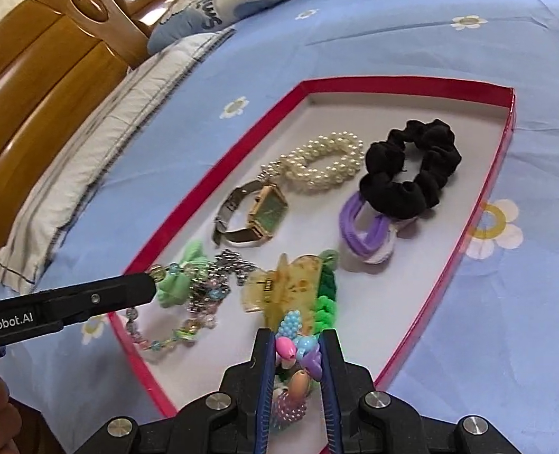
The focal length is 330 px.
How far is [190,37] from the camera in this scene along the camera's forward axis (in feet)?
2.276

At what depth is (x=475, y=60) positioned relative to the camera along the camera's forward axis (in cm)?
23.7

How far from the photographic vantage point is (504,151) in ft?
0.534

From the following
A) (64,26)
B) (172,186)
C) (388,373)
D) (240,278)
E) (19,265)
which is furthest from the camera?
(64,26)

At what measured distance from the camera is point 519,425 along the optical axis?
8.6 cm

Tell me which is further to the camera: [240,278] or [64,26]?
[64,26]

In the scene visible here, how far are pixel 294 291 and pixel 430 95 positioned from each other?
0.192 metres

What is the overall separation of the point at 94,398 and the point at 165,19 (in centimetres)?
100.3

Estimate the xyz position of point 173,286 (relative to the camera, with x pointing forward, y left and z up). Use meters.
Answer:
(0.219, 0.076, -0.041)

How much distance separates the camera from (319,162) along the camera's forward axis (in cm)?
25.2

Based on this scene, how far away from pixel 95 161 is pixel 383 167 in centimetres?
54.8

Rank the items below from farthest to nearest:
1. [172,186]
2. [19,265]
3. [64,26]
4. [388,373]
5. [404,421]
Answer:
1. [64,26]
2. [19,265]
3. [172,186]
4. [388,373]
5. [404,421]

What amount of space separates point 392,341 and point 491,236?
0.254 feet

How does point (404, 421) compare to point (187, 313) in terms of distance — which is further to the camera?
point (187, 313)

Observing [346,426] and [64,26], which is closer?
[346,426]

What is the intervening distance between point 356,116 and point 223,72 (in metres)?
0.365

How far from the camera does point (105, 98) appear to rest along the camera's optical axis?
2.878ft

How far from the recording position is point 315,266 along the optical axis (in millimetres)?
155

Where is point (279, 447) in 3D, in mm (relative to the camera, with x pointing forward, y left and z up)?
(130, 1, -105)

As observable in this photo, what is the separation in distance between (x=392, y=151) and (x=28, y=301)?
203 millimetres

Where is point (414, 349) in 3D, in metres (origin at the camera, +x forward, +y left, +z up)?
(0.133, -0.062, -0.055)

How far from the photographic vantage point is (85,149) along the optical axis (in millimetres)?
539

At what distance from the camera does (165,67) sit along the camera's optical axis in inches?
25.32
